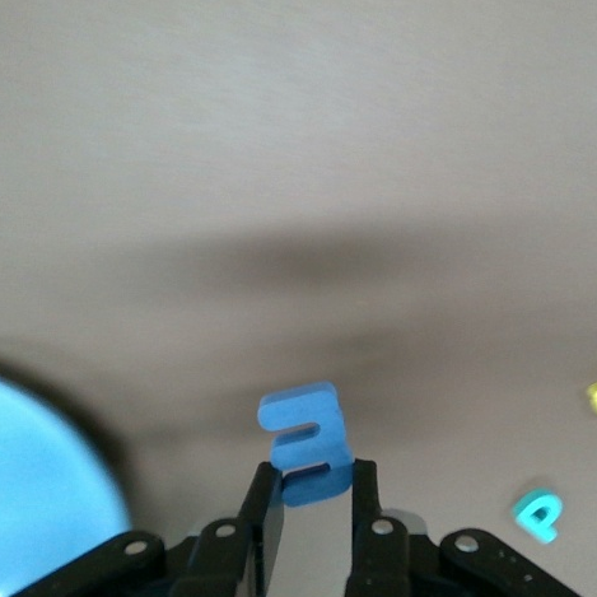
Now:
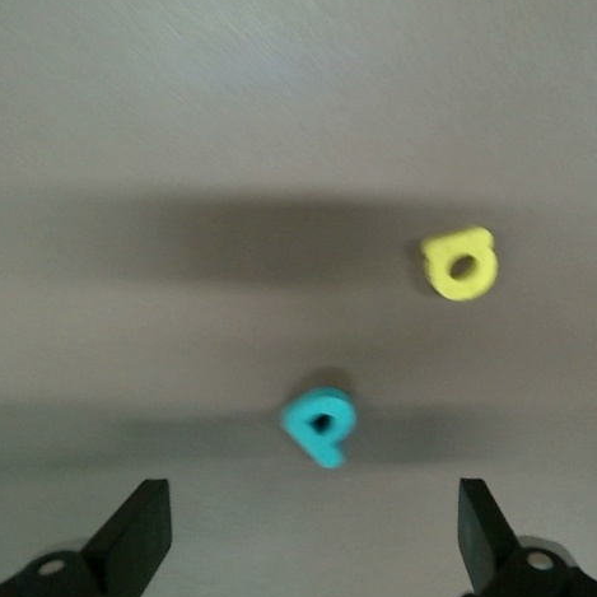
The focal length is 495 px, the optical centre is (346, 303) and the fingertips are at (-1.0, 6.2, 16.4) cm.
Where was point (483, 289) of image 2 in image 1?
out of view
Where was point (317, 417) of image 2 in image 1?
[537, 510]
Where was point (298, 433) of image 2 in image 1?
[528, 523]
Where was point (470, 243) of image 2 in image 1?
out of view
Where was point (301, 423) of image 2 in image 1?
[529, 516]
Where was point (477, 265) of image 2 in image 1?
out of view
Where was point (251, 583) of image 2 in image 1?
out of view
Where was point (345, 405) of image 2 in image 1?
[554, 499]
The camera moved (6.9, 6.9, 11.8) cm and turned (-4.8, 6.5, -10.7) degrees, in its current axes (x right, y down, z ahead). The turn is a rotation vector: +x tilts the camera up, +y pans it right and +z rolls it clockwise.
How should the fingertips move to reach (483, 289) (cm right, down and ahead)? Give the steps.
In image 1: out of view, so can't triangulate
Depth by eye ≈ 18.5 cm
Right of the camera = (x - centre x) * depth / focal length = (483 - 346) * 18.5 / 495 = 5.1 cm
Down from the camera = (y - centre y) * depth / focal length = (289 - 303) * 18.5 / 495 = -0.5 cm
From the fingertips = (right, down, depth) - fingertips = (5.1, -0.5, 18.5) - (-1.0, 6.2, 16.4) = (6.1, -6.7, 2.1) cm
Between the fingers? no
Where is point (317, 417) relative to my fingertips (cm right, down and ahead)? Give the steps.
In image 1: (537, 510)
Lens distortion: small
Without the rotation = (537, 510) rotated by (4.8, -6.5, 10.7) degrees = (435, 482)
Disparity in x = 435 - 317 = 118 px
Pixels from centre = 435 - 346 = 89 px
Depth = (focal length * move right - pixels from centre * move ahead) / disparity = (495 * 6.9 - 89 * 11.8) / 118 = (3415.5 - 1050.2) / 118 = 2365.3 / 118 = 20.0 cm
Right of the camera = (x - centre x) * depth / focal length = (317 - 346) * 20.0 / 495 = -1.2 cm
Down from the camera = (y - centre y) * depth / focal length = (417 - 303) * 20.0 / 495 = 4.6 cm
From the fingertips = (right, down, depth) - fingertips = (-1.2, 4.6, 20.0) - (-1.0, 6.2, 16.4) = (-0.2, -1.6, 3.6) cm
Between the fingers? no
